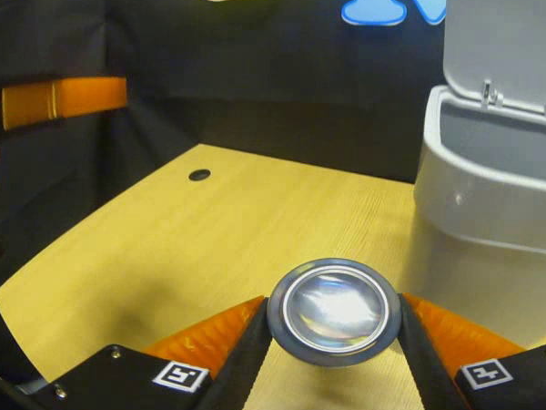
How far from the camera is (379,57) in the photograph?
409 mm

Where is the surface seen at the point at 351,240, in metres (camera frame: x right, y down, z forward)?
(0.120, 0.063, 0.436)

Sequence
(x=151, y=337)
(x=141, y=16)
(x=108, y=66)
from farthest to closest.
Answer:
(x=108, y=66)
(x=141, y=16)
(x=151, y=337)

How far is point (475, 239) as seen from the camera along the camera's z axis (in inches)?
5.32

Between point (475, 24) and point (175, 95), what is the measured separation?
2.289 ft

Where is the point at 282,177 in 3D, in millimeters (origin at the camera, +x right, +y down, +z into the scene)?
(19, -65, 604)

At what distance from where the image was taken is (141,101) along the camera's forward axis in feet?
2.273

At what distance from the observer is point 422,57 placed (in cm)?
37.0

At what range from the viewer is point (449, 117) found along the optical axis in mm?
238

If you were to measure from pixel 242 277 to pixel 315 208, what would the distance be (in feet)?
0.638

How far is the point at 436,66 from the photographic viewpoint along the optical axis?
368mm

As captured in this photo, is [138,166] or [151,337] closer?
[151,337]

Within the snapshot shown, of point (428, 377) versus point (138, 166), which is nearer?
point (428, 377)

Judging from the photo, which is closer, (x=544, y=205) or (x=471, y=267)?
(x=544, y=205)

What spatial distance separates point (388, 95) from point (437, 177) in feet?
1.280

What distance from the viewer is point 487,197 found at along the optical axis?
117 millimetres

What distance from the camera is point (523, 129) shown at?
20.5 cm

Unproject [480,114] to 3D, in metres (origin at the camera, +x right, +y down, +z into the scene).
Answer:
(0.204, -0.100, 0.221)

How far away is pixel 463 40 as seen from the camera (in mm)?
184

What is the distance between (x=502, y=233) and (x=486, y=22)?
0.220 meters

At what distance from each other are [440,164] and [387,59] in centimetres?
39.1

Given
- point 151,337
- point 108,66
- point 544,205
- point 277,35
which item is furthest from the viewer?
point 108,66

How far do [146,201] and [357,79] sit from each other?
502 millimetres
